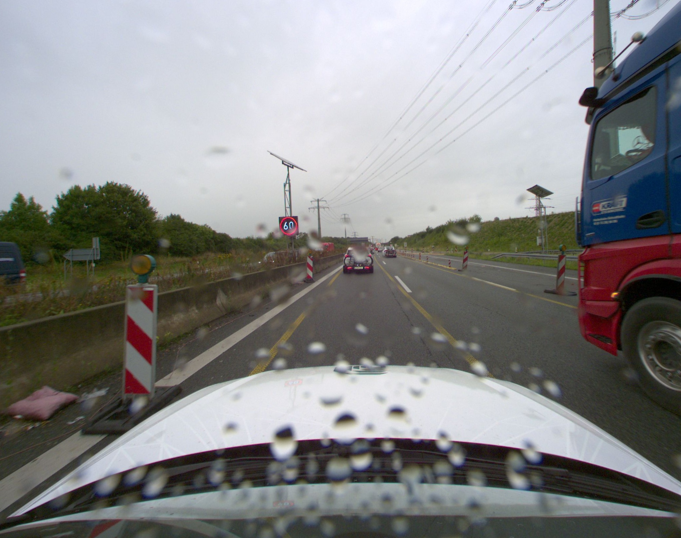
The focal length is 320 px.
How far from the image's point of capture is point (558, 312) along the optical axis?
6.83 metres

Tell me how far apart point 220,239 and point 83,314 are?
64.6m

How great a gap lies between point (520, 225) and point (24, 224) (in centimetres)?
7361

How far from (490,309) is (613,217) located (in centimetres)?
439

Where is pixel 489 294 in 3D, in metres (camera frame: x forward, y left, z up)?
(9.65, -4.61, -0.75)

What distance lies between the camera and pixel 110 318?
4.49m

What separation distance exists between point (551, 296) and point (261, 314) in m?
7.96

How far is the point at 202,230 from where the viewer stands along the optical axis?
206 feet

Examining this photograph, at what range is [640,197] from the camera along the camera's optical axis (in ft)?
9.66

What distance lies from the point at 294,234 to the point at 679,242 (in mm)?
17222

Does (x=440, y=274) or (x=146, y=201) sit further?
(x=146, y=201)

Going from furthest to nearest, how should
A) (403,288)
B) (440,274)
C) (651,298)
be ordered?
(440,274) → (403,288) → (651,298)

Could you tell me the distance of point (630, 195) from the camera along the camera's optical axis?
305 cm

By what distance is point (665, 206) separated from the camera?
2.70 metres

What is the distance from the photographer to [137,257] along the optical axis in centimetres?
4855

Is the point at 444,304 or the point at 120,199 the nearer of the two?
the point at 444,304

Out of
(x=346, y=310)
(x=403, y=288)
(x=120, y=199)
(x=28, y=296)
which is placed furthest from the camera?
(x=120, y=199)

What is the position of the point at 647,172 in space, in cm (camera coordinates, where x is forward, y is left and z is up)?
(284, -294, 91)

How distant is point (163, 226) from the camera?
55.4 m

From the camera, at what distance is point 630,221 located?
10.2ft

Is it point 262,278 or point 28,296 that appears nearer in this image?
point 28,296

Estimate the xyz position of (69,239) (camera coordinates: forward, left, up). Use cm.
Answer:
(4255, 3470, 386)

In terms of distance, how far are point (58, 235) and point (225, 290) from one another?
151ft
